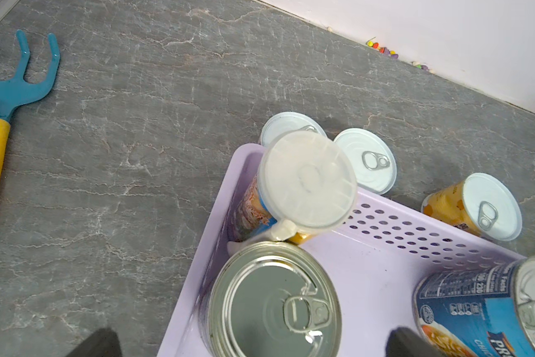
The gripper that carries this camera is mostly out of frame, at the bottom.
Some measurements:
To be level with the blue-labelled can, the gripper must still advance 50 millimetres.
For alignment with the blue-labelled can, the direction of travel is right.
